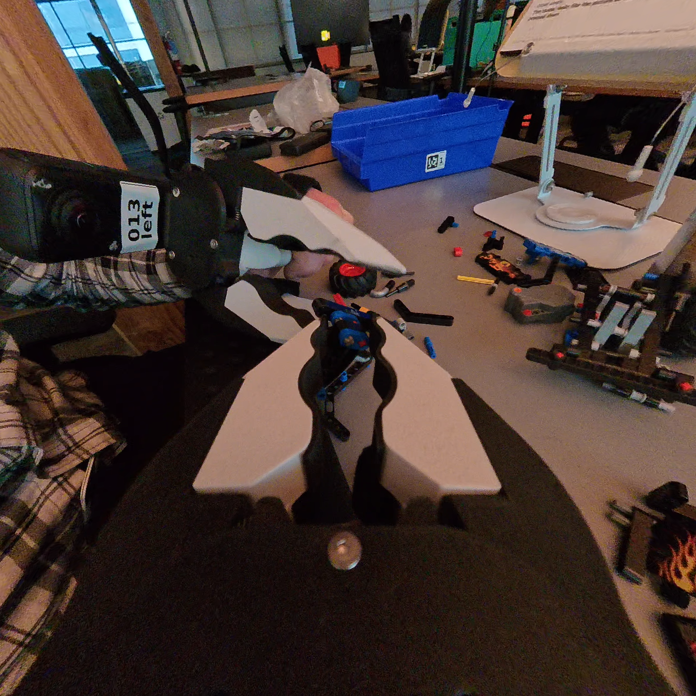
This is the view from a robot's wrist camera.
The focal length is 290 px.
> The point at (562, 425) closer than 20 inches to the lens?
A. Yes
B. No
A.
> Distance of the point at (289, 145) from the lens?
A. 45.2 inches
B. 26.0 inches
B.
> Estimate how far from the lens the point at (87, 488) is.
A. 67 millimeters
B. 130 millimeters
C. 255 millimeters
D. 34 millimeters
C.
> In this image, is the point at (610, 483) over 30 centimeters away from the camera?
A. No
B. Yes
A.
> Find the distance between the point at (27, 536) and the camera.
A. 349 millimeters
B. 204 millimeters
B.
